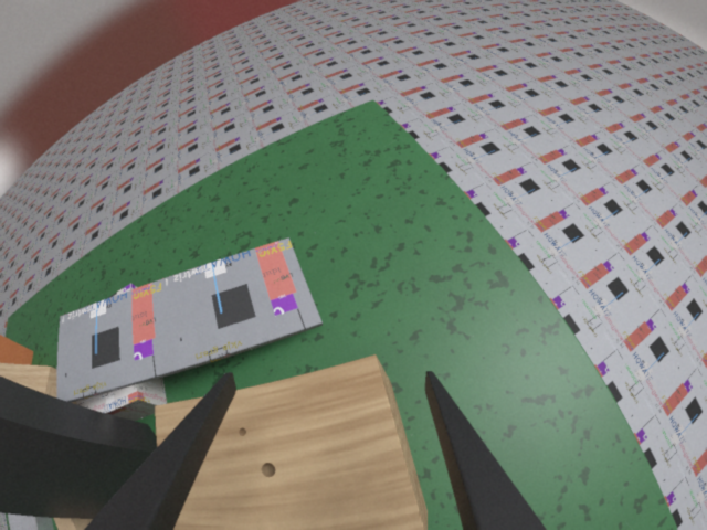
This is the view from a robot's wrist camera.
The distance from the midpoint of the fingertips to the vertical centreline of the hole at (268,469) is 0.05 m.
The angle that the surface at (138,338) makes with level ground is 13 degrees.
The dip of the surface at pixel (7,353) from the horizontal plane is 90 degrees.
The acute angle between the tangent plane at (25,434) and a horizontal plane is 90 degrees.
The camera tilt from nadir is 33 degrees.
